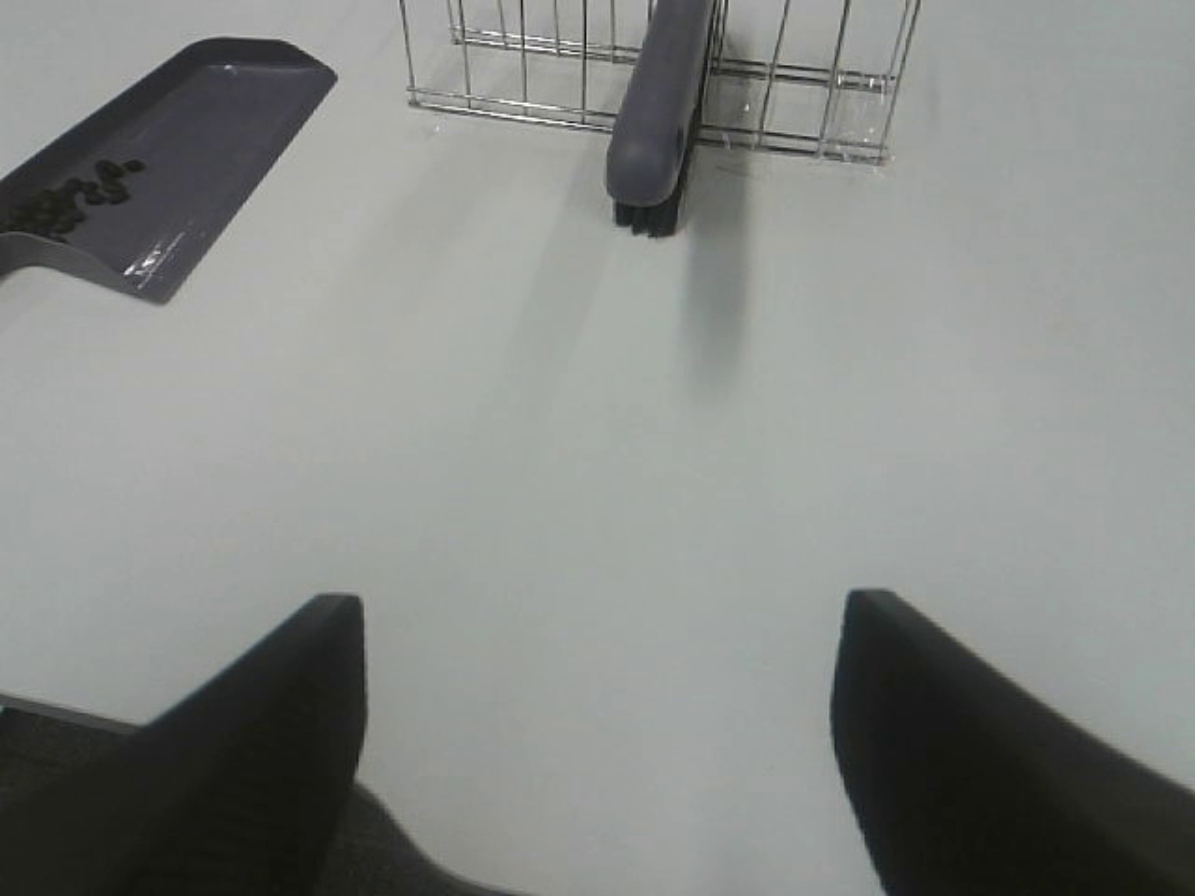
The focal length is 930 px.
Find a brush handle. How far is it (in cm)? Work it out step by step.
Pixel: (645, 157)
Opposite edges: (628, 89), (694, 111)
Apparent size = sqrt((694 - 628)**2 + (111 - 89)**2) = 70 px
Actual size ~ 2.8 cm
Depth = focal length * actual size / apparent size = 930 * 2.8 / 70 = 37.2 cm
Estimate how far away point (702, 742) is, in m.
0.346
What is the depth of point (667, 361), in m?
0.463
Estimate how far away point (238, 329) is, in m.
0.473
